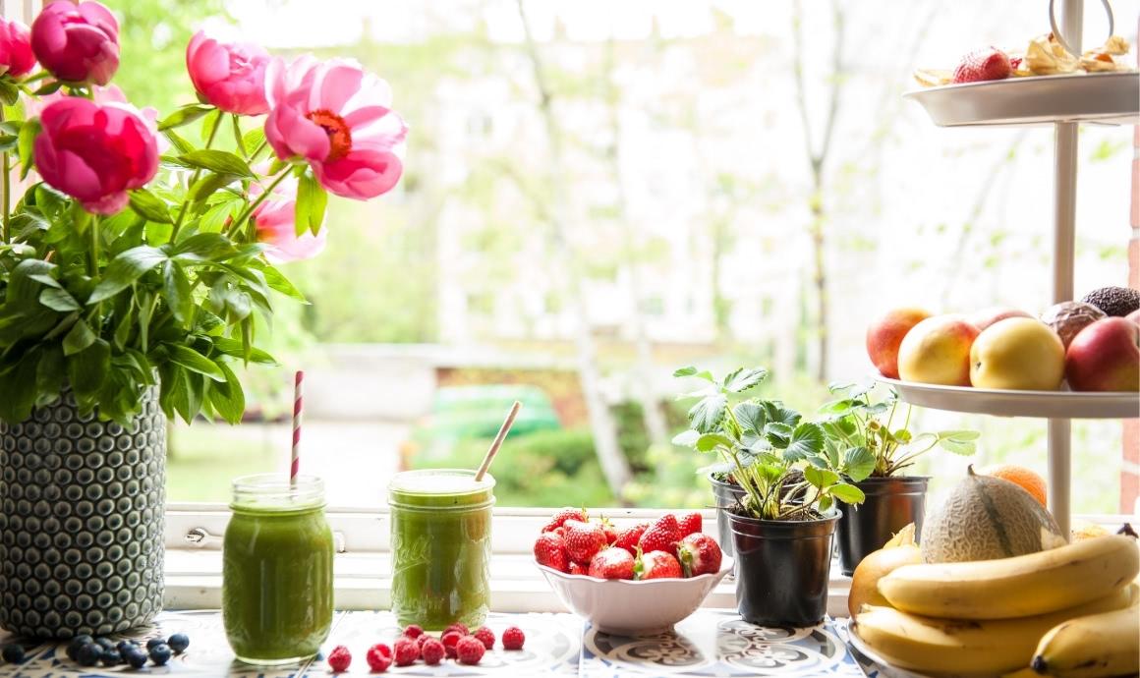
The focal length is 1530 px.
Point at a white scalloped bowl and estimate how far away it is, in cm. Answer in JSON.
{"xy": [633, 599], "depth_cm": 109.9}
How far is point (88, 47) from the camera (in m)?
1.018
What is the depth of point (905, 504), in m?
1.199
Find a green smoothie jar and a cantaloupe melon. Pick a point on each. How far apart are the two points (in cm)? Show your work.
Green smoothie jar: at (276, 570), depth ≈ 107.4 cm
Cantaloupe melon: at (988, 523), depth ≈ 104.7 cm
Offset across the image ≈ 49.2 cm
Depth offset = 107.4 - 104.7 = 2.7 cm
Total distance = √(offset across the image² + depth offset²) = √(49.2² + 2.7²) = 49.3 cm
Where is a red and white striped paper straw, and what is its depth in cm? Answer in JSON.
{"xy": [297, 426], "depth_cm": 110.9}
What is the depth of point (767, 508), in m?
1.148
